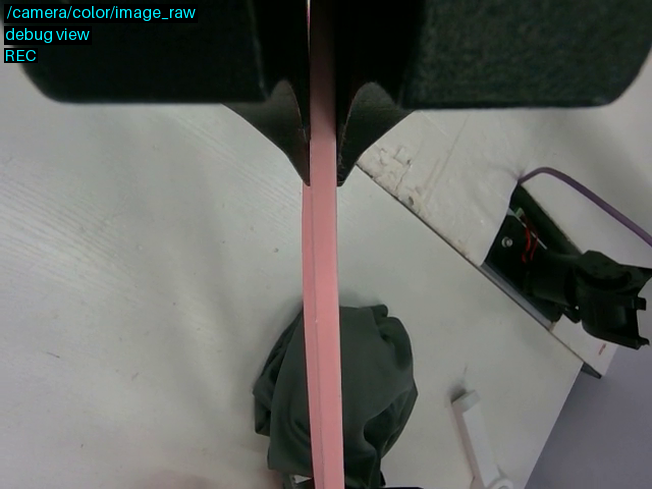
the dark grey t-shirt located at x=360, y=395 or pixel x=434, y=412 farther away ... pixel x=434, y=412
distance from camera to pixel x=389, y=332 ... 38.5 cm
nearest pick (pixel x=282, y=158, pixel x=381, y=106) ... pixel x=381, y=106
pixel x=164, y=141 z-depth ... 31.7 cm
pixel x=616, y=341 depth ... 43.5 cm
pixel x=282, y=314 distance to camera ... 38.8 cm
